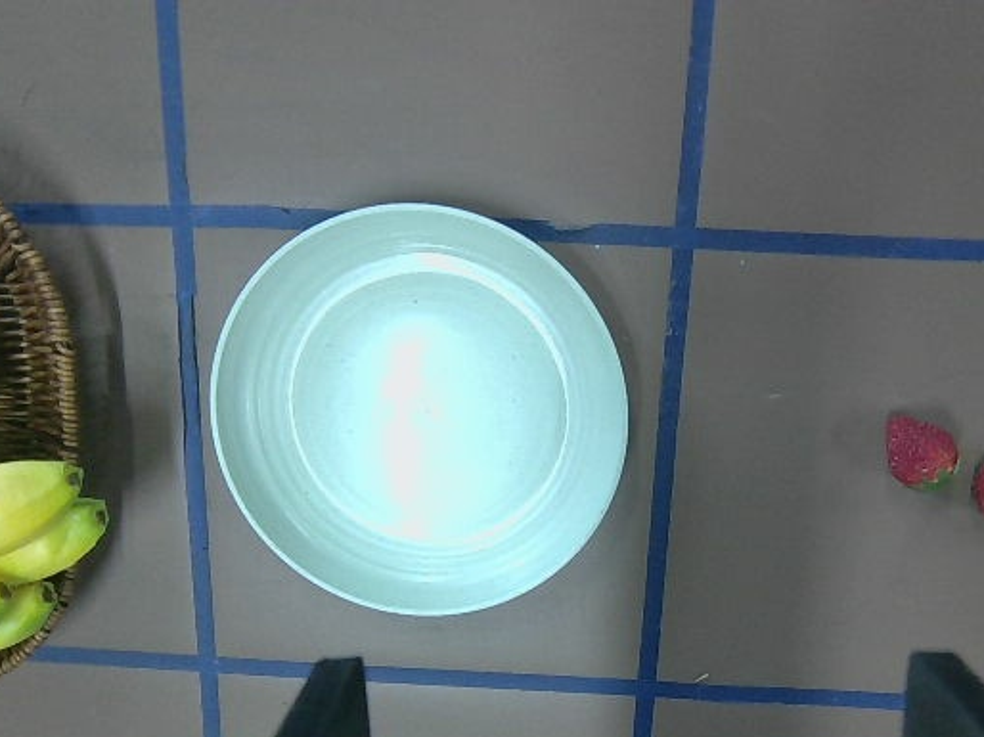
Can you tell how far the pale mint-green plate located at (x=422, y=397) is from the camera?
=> 43.2 centimetres
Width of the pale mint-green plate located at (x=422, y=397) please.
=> 19.3 centimetres
